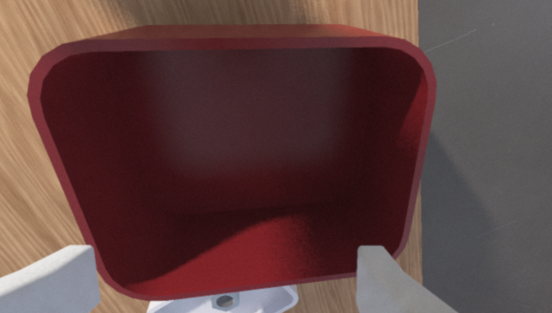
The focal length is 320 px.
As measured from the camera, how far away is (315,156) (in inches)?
10.33

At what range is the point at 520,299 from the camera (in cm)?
37.6

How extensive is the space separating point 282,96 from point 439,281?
11.35 inches

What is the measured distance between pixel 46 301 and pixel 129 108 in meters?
0.171

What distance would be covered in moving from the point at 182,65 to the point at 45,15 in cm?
8.2

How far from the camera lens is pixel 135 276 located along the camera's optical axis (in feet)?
0.679

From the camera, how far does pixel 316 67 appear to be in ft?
0.760

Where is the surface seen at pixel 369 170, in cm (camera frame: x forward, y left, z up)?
(25.2, -7.8, -1.1)

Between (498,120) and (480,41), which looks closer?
(480,41)

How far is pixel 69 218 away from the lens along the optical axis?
0.276m

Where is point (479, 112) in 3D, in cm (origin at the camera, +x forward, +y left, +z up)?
(25.8, -17.7, 3.8)

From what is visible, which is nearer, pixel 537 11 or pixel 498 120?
pixel 537 11

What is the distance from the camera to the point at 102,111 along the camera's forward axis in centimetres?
20.2

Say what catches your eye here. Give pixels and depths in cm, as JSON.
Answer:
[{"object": "bin", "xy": [235, 151], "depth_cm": 25.6}, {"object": "nut", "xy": [225, 301], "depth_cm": 31.8}]

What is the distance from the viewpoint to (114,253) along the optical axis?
200 mm

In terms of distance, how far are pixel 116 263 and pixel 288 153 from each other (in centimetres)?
13.9

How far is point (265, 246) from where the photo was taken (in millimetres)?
235
